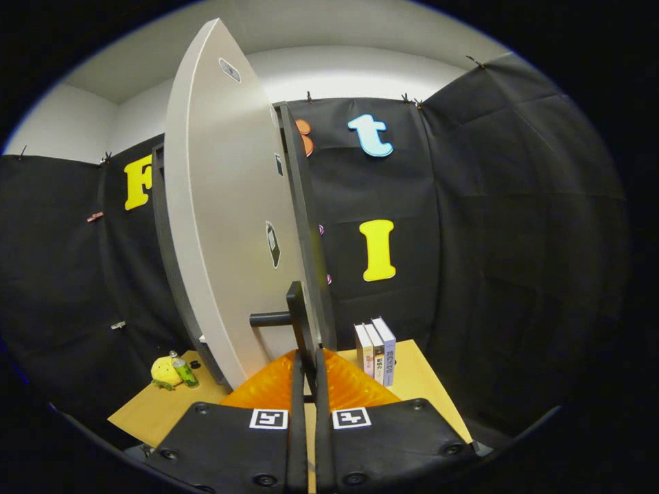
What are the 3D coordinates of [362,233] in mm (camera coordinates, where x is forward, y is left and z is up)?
(966, -142, 67)

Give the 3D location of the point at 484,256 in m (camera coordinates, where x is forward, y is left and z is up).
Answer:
(0.781, -0.650, -0.036)

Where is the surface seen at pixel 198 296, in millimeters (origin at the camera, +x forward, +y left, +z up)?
(92, 62, -27)

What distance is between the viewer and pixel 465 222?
2.832 feet

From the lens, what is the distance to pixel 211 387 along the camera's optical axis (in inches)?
23.16

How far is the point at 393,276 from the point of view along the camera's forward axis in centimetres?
101.3

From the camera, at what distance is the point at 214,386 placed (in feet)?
1.97

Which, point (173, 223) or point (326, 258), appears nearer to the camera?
point (173, 223)

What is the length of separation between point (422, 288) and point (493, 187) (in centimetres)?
64.3

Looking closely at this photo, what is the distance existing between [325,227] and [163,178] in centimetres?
65.7

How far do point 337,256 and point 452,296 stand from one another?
0.62 meters

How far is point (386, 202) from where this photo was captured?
95.9 centimetres

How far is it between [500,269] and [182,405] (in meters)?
1.32

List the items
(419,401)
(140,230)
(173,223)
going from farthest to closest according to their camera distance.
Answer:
(140,230) → (173,223) → (419,401)

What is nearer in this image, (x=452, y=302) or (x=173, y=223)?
(x=173, y=223)

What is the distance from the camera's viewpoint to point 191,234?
8.8cm

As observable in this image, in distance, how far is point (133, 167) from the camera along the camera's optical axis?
2.479ft

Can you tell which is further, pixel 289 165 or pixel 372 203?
pixel 372 203

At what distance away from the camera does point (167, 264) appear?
44.2 centimetres

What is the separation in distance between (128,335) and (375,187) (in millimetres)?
1543

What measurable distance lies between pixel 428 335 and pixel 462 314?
270mm

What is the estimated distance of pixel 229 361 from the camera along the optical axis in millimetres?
99

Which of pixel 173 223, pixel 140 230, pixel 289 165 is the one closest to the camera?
pixel 173 223
